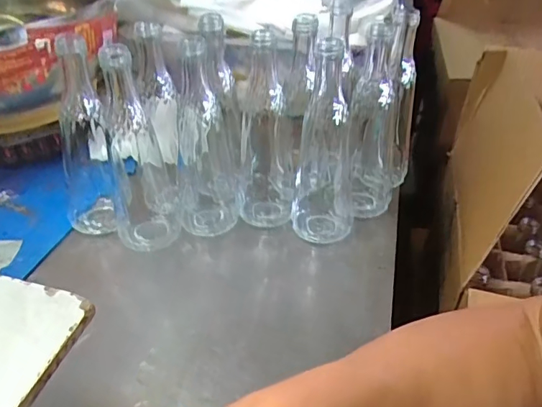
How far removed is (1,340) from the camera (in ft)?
0.964

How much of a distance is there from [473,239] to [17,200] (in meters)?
0.837

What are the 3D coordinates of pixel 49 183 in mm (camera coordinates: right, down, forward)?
(-283, -26, 615)

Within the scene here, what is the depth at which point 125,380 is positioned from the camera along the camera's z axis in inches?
15.71

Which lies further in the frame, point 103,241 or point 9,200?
point 9,200

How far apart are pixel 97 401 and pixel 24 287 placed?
125 millimetres

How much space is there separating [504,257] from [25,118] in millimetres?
679

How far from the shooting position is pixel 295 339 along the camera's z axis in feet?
1.432

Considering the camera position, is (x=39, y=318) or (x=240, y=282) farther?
(x=240, y=282)

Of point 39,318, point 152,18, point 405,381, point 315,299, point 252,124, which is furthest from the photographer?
point 152,18

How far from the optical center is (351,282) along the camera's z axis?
49.8 cm

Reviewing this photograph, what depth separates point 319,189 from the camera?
1.883 ft

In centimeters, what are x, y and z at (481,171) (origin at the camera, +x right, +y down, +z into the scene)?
(38.6, -5.9, 88.1)

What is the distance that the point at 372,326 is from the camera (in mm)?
445

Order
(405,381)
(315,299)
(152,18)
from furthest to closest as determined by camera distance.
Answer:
1. (152,18)
2. (315,299)
3. (405,381)

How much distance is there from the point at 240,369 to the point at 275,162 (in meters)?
0.249

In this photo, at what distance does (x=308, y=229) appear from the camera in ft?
1.761

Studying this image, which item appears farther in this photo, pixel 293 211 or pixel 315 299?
pixel 293 211

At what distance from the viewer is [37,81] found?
55.2 cm

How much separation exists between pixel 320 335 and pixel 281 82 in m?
0.269

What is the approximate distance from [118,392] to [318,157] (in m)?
0.301

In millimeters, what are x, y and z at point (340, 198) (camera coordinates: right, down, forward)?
(82, -6, 569)

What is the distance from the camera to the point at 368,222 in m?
0.575
